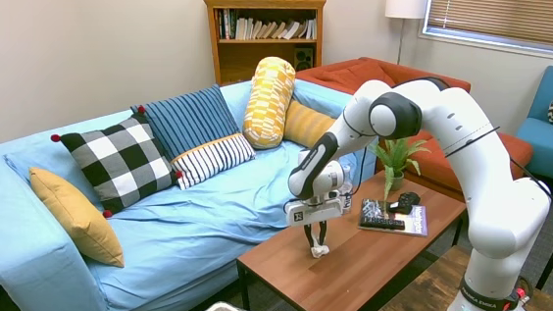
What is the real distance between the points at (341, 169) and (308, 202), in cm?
16.8
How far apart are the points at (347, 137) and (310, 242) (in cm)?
47.1
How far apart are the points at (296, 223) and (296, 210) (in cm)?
4.5
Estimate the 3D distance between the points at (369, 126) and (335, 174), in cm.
24.4
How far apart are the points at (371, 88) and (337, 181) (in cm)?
33.7
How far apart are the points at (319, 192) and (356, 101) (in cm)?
30.7
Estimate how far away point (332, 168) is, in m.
1.183
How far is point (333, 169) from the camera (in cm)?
118.2
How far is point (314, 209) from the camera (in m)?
1.320
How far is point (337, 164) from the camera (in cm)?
120.1
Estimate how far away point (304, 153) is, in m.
1.229
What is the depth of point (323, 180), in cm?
115.4
